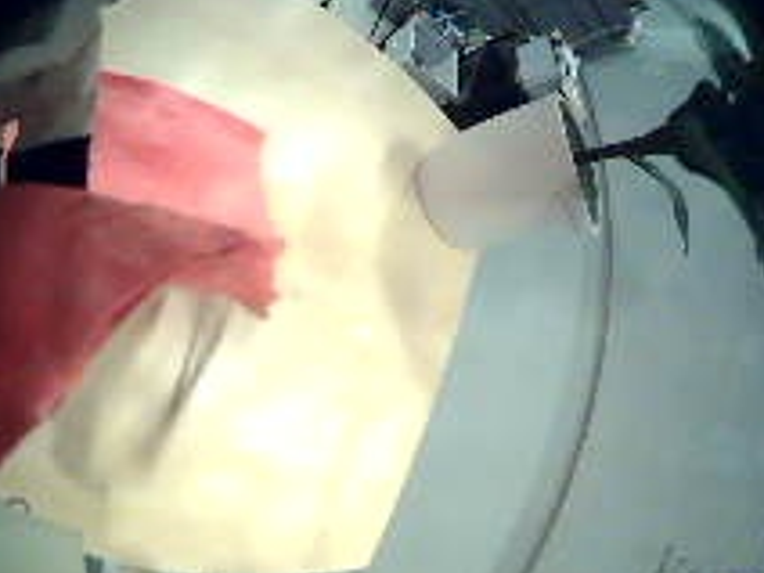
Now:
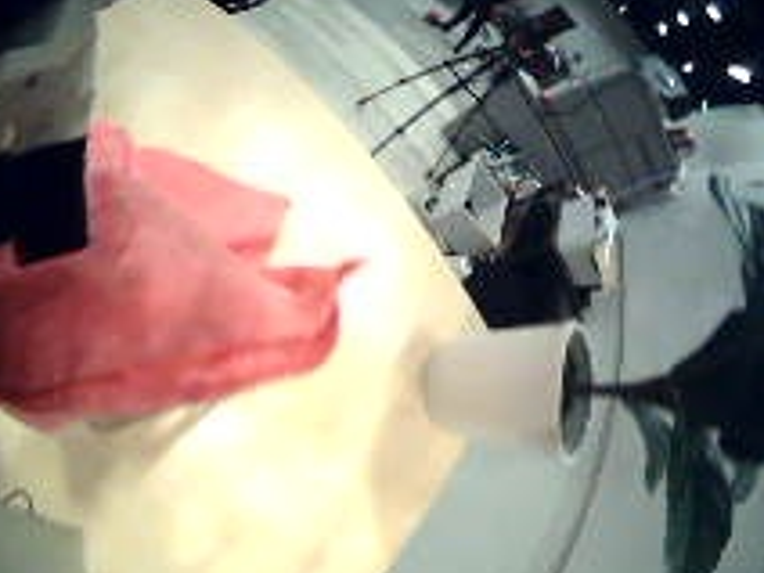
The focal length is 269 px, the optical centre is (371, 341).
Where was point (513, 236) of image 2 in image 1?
[472, 82]
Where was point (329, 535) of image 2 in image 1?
[362, 374]
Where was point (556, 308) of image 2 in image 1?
hidden
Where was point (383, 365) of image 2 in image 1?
[370, 175]
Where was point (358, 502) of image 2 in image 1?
[382, 330]
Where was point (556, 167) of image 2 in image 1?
[503, 21]
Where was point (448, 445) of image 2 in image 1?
[462, 260]
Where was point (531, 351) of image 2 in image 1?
[522, 122]
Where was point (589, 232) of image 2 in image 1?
[550, 68]
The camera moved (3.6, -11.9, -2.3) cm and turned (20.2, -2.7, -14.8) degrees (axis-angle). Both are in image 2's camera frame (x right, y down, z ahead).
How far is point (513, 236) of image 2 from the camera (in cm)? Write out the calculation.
Match in image 1: (472, 82)
Lens distortion: too large to triangulate
Depth ≈ 119.9 cm
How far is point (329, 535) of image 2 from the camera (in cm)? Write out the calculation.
Match in image 1: (362, 374)
Lens distortion: too large to triangulate
Depth ≈ 32.2 cm
